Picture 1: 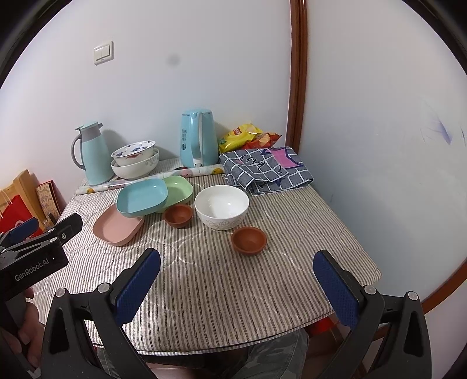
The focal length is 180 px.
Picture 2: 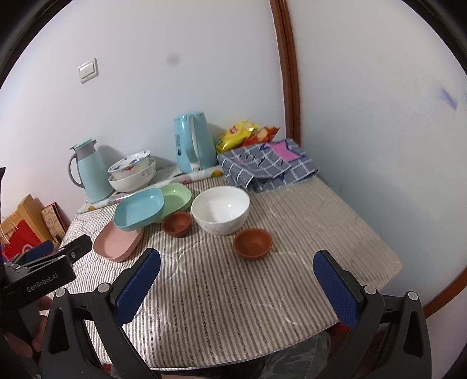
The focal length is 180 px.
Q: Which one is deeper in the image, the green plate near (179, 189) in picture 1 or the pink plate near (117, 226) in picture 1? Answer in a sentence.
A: The more distant is the green plate.
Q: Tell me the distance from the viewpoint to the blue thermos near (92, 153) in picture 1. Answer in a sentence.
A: That's 48 cm.
